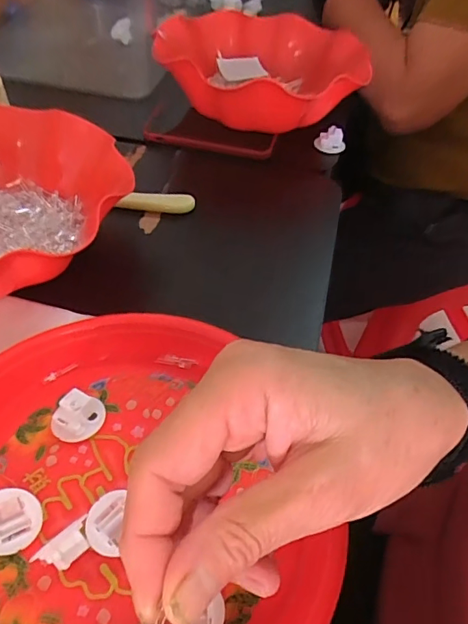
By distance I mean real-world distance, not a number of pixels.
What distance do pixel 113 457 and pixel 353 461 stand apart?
0.186 meters

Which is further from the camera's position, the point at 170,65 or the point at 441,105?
the point at 441,105

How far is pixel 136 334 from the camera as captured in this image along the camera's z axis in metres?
0.329

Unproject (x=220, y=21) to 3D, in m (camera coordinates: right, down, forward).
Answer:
(-0.016, -0.357, 0.610)

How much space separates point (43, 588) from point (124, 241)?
11.31 inches

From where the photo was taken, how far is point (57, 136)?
453 millimetres

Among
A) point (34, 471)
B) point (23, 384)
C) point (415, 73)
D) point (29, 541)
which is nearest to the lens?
point (29, 541)

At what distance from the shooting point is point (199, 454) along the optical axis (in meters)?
0.145

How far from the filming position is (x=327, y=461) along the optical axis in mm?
145

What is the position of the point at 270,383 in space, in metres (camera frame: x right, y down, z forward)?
(0.011, 0.023, 0.149)

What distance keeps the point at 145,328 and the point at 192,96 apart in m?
0.284

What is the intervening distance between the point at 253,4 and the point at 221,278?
1.730ft

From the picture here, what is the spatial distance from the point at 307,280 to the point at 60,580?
1.173 ft

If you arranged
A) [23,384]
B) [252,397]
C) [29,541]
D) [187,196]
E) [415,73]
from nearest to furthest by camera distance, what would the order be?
[252,397] → [29,541] → [23,384] → [187,196] → [415,73]

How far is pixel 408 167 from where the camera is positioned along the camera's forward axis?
706 mm

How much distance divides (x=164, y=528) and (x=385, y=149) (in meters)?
0.704

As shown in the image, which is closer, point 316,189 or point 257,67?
point 316,189

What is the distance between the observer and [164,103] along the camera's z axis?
55.7cm

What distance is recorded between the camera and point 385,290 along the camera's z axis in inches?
30.34

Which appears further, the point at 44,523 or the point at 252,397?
the point at 44,523

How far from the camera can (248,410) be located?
147mm

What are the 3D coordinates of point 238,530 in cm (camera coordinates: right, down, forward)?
(0.1, 6.6, 14.0)

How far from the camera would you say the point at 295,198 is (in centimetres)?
49.6
